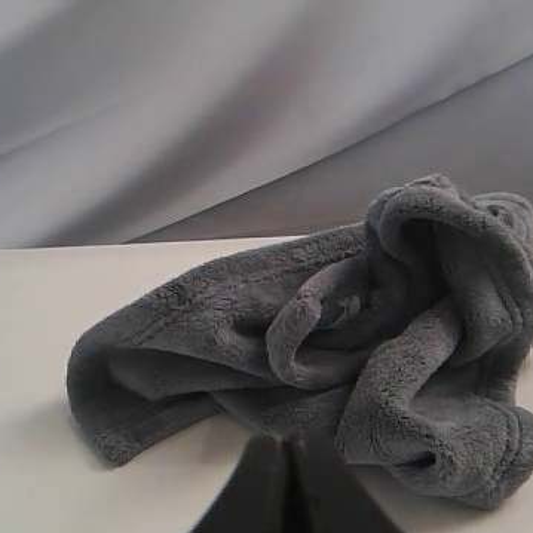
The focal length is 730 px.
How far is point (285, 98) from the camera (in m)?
1.047
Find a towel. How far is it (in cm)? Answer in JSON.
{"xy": [374, 333], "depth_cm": 44.6}
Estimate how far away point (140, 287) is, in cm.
63.6
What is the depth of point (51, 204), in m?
1.133
